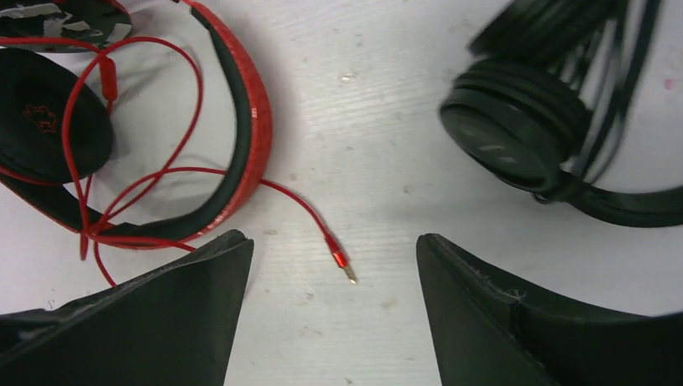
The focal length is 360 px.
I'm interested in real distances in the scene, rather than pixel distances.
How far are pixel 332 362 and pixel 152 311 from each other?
22.3 cm

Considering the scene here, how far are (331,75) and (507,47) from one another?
109 millimetres

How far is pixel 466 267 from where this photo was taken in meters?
0.101

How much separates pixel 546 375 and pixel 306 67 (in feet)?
0.707

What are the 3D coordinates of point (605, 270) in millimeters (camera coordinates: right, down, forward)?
(158, 47, 214)

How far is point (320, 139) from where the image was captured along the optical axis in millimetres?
241

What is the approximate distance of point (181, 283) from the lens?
89 mm

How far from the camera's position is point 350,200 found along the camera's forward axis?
0.244m

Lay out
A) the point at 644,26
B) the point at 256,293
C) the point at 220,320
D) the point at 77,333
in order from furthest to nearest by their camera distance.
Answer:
the point at 256,293 > the point at 644,26 > the point at 220,320 > the point at 77,333

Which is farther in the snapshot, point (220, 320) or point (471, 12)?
point (471, 12)

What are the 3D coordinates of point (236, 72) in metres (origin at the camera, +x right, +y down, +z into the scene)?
(-0.060, -0.069, 0.207)

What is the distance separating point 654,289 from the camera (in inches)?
8.26

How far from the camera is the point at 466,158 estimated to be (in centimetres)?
22.2

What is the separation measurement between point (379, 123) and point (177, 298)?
0.174 m

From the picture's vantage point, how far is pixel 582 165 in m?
0.159

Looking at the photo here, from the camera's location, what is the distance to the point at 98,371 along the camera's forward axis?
58mm

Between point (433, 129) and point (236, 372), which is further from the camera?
point (236, 372)

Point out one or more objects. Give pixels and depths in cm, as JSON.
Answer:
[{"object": "all-black headphones", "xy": [514, 120], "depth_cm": 15.2}]
